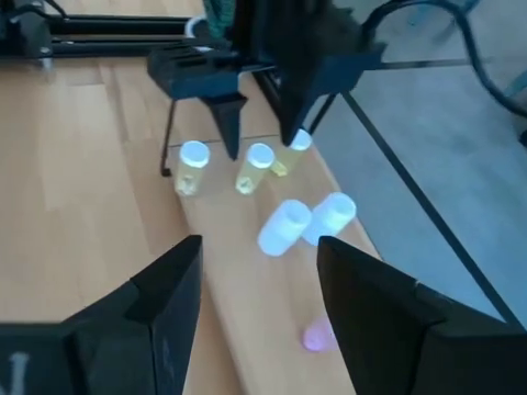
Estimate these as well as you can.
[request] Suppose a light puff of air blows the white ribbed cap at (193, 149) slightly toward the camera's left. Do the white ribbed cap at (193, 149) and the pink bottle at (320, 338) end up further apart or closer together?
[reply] further apart
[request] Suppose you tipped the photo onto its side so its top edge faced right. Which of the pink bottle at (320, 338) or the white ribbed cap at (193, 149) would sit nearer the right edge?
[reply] the white ribbed cap
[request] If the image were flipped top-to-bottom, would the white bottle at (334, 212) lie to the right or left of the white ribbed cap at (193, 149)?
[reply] right
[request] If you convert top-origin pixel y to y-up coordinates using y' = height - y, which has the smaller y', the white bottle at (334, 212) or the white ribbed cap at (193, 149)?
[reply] the white bottle
